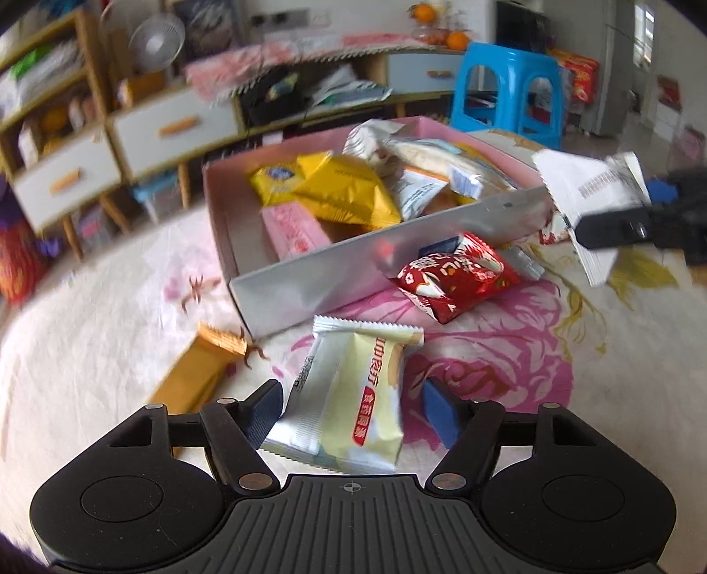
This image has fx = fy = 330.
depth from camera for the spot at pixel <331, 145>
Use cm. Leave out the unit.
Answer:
31.5
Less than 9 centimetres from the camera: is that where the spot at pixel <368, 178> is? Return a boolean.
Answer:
False
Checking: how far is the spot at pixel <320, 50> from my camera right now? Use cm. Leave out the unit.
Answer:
81.8
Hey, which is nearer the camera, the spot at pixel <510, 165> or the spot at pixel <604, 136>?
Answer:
spot at pixel <510, 165>
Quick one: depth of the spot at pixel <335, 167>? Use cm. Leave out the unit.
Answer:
20.3
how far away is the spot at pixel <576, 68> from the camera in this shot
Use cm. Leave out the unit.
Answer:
107.8
